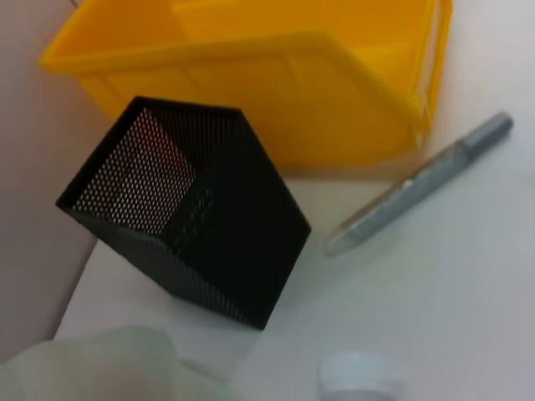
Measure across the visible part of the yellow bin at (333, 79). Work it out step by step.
Real size ≈ 21.9 cm
Opposite edges: (79, 83), (439, 83)
Apparent size = 439 - 79 = 360 px
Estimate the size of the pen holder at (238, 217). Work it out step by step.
Real size ≈ 12.8 cm
Opposite edges: (110, 129), (292, 268)
Apparent size = √((292 - 110)² + (268 - 129)²) = 229 px
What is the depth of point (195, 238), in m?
0.225
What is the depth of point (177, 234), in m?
0.215
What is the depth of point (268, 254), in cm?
27.7
